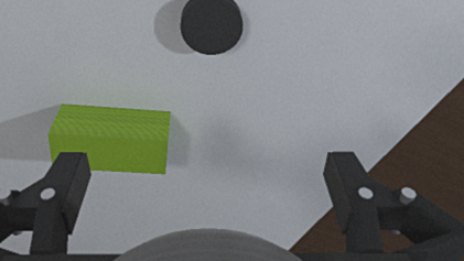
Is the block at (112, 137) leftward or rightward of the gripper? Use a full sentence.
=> For alignment with the block at (112, 137), the direction of travel is left.
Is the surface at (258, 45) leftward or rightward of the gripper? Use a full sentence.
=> For alignment with the surface at (258, 45), the direction of travel is right.
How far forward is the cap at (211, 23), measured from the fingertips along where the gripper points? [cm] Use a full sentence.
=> The axial distance from the jaws to the cap at (211, 23) is 13.0 cm.
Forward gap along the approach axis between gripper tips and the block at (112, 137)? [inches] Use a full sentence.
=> Along where the gripper points, the separation between its tips and the block at (112, 137) is 4.2 in.
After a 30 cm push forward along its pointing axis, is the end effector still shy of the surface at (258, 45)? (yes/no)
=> no
